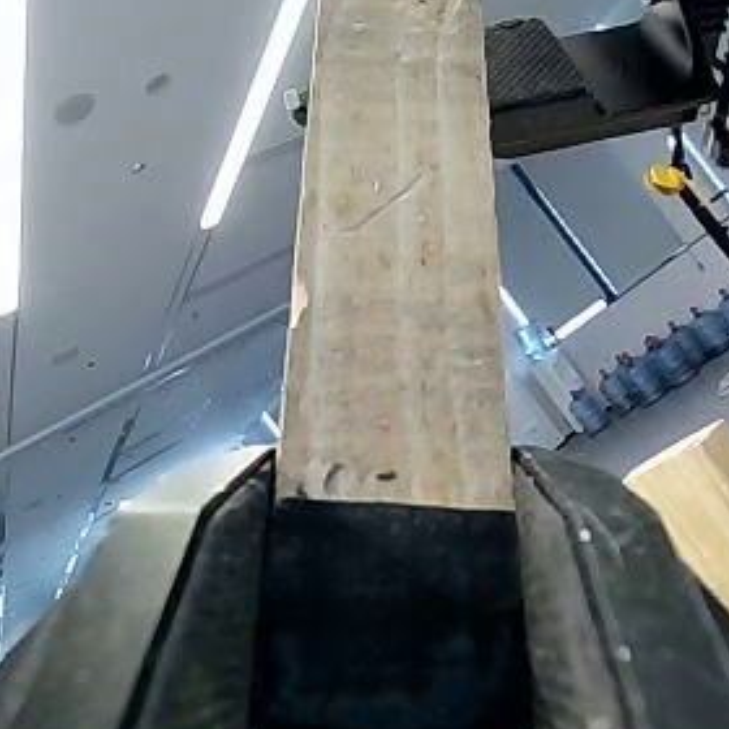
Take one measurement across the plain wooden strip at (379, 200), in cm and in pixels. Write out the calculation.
True size ≈ 2.8 cm
Opposite edges: (303, 196), (493, 208)
Size in the image = √((493 - 303)² + (208 - 196)²) = 190 px
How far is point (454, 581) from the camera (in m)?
0.08
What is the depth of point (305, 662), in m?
0.08
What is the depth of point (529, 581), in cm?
8.2
